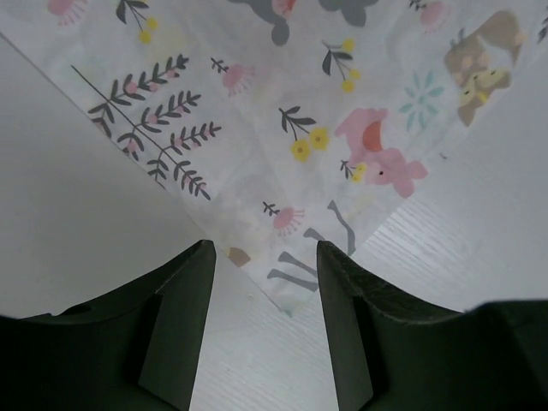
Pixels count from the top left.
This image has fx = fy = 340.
Question: Determine the distance from the placemat seen at x=295, y=274 to the spot at pixel x=488, y=265. [centimeters]
Answer: 15 centimetres

Question: Which is further off, the placemat seen at x=295, y=274 or the spot at pixel x=336, y=336?
Answer: the placemat seen at x=295, y=274

Question: i need the depth for the spot at pixel x=216, y=106
[centimeters]
Answer: 22 centimetres

Question: How far from the camera would you say the spot at pixel x=49, y=342 is, in centimeters?
Answer: 5 centimetres

Question: Depth estimate for the spot at pixel x=281, y=39, please. [centimeters]
Answer: 23 centimetres

Question: Depth estimate for the spot at pixel x=488, y=265, please. [centimeters]
Answer: 25 centimetres

